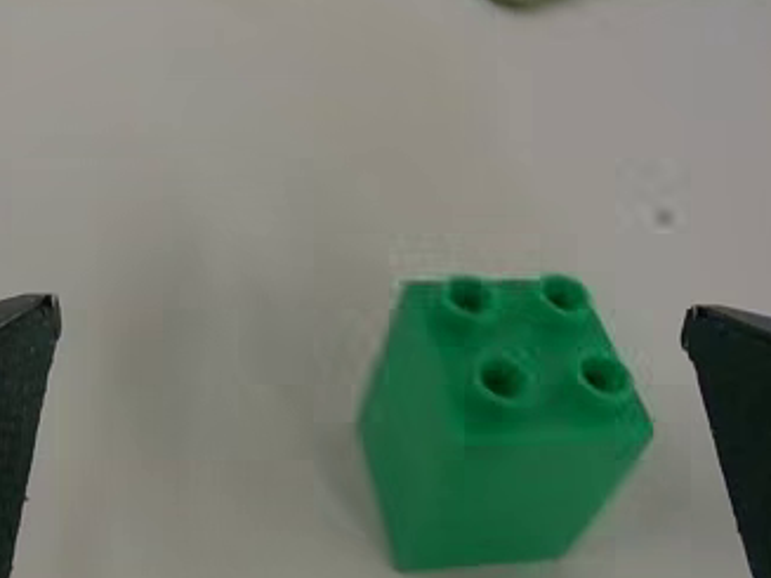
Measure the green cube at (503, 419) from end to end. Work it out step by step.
Actual size: about 4.8 cm
Edges: (492, 278), (515, 563)
Size in the image = sqrt((515 - 492)^2 + (563 - 278)^2) = 286 px
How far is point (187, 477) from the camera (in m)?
0.159
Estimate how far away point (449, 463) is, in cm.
13.5
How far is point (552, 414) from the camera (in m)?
0.137
